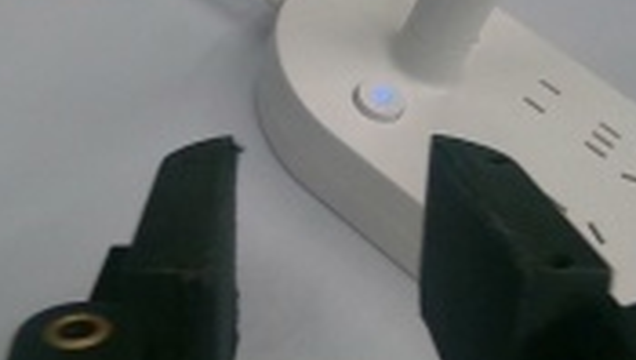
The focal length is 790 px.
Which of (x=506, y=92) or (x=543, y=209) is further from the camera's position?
(x=506, y=92)

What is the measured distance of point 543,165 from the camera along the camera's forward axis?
0.251 metres

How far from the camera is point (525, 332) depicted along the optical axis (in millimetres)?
78

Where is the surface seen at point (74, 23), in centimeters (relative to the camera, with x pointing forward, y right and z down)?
(27.2, -8.6, -5.5)

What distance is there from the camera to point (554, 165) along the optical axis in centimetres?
25.3

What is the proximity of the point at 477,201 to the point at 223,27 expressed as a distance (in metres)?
0.217

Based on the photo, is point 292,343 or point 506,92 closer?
point 292,343

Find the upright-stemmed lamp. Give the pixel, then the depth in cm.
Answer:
(506,107), 26.2 cm

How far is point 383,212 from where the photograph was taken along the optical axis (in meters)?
0.241

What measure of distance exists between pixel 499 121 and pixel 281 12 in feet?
0.260

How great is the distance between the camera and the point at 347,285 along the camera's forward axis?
24.2 cm

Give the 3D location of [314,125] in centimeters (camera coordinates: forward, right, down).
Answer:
(24.0, -0.2, -1.7)

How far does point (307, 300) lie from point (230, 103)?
76 millimetres

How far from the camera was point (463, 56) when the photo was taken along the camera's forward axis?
25.1 centimetres

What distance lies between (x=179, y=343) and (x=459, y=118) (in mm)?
189

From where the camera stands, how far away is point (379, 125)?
243 mm

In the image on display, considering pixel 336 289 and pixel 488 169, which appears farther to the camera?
pixel 336 289

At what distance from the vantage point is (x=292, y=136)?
250mm
